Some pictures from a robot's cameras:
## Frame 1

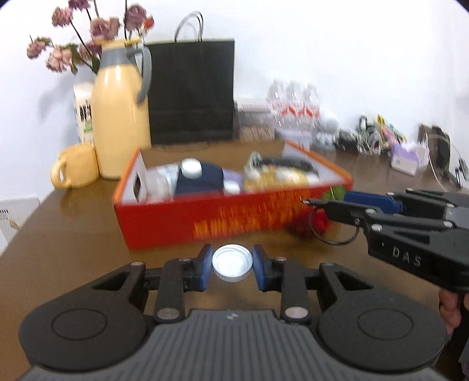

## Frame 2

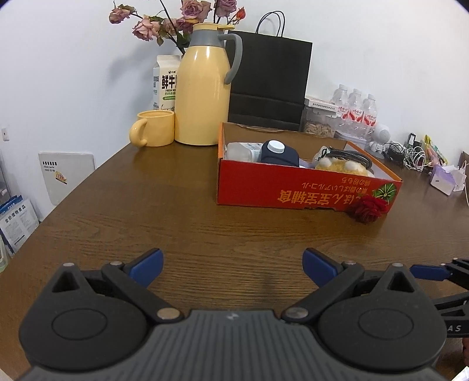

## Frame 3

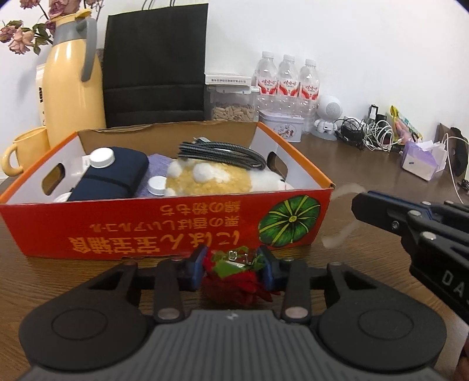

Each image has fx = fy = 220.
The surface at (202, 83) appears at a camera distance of 17.3 inches.
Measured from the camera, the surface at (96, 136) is 12.2 inches away.
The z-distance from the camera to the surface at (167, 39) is 15.0 inches.
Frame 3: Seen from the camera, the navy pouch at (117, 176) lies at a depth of 8.3 inches.
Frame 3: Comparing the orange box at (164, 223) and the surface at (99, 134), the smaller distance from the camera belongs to the orange box at (164, 223).
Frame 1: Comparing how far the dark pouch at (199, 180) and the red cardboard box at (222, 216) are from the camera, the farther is the dark pouch.
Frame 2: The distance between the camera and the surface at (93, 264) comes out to 7.6 inches.
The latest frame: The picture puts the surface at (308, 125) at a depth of 23.3 inches.
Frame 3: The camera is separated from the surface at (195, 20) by 14.1 inches.
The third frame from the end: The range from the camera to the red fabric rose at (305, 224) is 10.4 inches.
